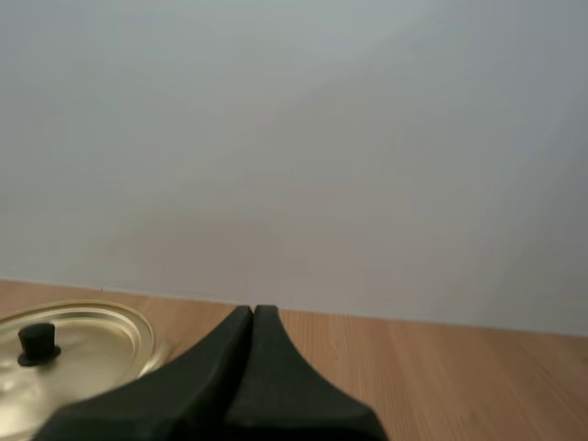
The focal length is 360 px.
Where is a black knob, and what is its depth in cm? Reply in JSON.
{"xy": [38, 337], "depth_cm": 26.8}
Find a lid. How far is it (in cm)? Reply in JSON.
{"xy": [103, 348], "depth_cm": 29.9}
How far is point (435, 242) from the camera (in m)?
0.469
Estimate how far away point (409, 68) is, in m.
0.405
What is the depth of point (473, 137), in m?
0.424
